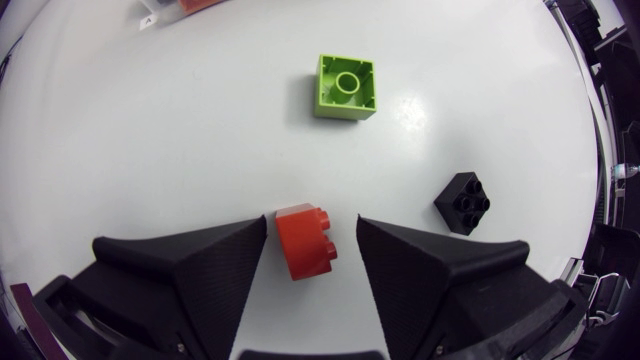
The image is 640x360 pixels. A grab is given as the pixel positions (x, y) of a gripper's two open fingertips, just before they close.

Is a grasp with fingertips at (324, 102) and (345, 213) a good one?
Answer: No

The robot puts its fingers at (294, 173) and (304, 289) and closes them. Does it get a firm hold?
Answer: Yes

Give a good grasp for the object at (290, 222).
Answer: [[263, 242], [345, 223]]

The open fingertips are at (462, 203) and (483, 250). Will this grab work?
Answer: No

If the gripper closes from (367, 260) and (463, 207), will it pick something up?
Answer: No

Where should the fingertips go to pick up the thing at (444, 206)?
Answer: [[442, 164], [470, 238]]

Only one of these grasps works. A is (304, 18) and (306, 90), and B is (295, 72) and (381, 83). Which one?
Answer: B

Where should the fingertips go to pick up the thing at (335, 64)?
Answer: [[295, 90], [381, 99]]

